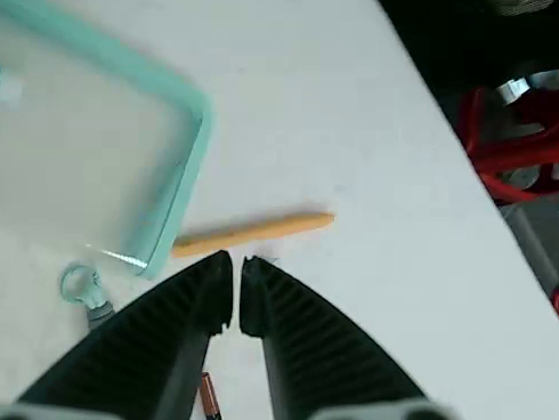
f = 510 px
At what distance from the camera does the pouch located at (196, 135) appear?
It's roughly 14.8 inches from the lens.
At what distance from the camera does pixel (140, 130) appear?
It's roughly 14.0 inches from the lens.
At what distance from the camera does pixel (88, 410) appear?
It's roughly 3.2 inches from the lens.
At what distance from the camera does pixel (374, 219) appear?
It's roughly 18.9 inches from the lens.
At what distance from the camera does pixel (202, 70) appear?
It's roughly 14.9 inches from the lens.
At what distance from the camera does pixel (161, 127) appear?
It's roughly 14.3 inches from the lens.
